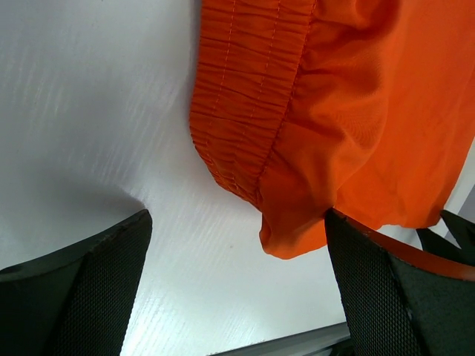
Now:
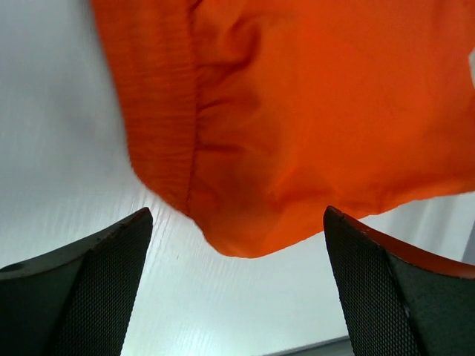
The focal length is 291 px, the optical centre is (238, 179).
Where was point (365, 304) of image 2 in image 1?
on the gripper
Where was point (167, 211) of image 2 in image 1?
[232, 202]
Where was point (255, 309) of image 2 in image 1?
[276, 299]
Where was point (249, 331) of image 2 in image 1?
[267, 318]
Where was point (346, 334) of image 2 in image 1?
[335, 323]
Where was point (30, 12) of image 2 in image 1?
out of view
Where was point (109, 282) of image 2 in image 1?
on the gripper
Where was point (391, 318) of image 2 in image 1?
on the gripper
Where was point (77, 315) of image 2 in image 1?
on the gripper
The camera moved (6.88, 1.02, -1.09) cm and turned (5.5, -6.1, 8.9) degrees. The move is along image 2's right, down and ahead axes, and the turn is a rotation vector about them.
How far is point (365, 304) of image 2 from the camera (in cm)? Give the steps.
Match in image 1: it moves with the camera, so can't triangulate
Depth by eye ≈ 10.2 cm
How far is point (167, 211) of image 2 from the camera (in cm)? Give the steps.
Match in image 1: (232, 202)
Lens distortion: small
Corrected for the turn = (232, 202) rotated by (-5.5, 6.1, -8.9) degrees = (269, 229)
Shift in x = 269 − 167 = 102 px
Pixels from centre = 269 − 238 = 31 px
Depth = (focal length × move right − pixels from centre × move ahead) ÷ shift = (291 × 6.88 − 31 × (-1.09)) ÷ 102 = (2002.08 − (-33.79)) ÷ 102 = 2035.87 ÷ 102 = 20.0 cm
